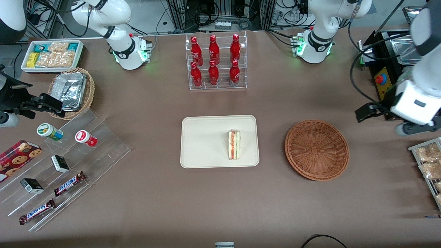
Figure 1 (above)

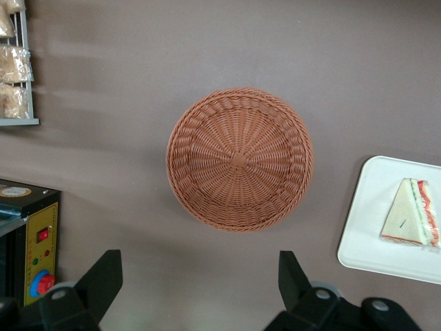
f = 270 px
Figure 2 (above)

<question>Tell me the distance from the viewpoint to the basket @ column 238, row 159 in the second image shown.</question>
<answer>About 0.571 m</answer>
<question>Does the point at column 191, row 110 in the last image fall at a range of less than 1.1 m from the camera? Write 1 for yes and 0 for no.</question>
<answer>1</answer>
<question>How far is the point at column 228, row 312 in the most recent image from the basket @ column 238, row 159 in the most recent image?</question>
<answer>About 0.392 m</answer>
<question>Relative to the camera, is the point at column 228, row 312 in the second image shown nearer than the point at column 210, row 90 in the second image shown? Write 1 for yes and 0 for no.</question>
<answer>0</answer>
